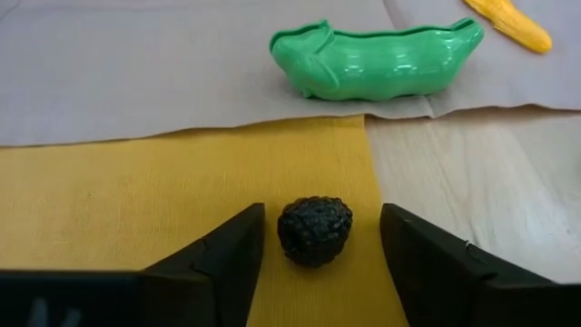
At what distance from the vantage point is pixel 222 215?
0.358 ft

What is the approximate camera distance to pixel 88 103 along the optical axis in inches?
5.15

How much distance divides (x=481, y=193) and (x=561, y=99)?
3.17 inches

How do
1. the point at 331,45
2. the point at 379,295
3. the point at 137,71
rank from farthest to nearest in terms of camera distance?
the point at 137,71, the point at 331,45, the point at 379,295

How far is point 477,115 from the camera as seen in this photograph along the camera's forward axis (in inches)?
5.69

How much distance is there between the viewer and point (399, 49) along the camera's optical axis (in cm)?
12.5

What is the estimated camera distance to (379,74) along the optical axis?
4.88 inches

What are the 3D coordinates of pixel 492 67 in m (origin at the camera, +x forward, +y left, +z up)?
(0.159, -0.109, 0.054)

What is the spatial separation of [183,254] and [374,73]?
0.10 m

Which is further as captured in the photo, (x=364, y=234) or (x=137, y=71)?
(x=137, y=71)

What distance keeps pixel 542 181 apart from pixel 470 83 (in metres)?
0.06

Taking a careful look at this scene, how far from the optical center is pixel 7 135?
0.12 metres

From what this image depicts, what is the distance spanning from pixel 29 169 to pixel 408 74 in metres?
0.16

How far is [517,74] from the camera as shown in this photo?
0.519 feet

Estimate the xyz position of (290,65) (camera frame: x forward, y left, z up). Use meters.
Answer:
(0.122, 0.001, 0.042)

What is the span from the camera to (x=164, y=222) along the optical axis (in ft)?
0.35

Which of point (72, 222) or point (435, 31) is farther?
point (435, 31)
